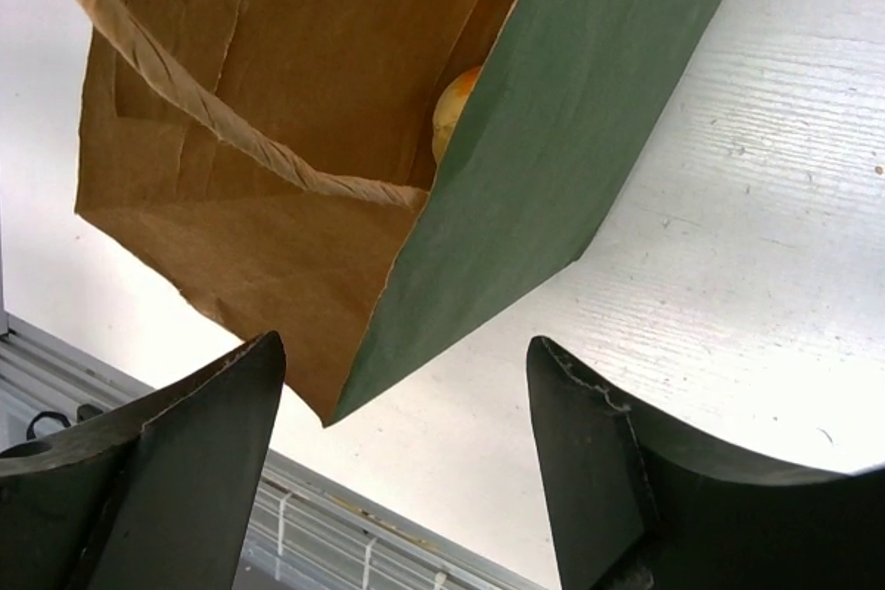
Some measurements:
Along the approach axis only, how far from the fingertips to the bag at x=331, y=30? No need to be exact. approximately 15 cm
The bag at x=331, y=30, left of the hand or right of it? left
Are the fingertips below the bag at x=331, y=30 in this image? yes
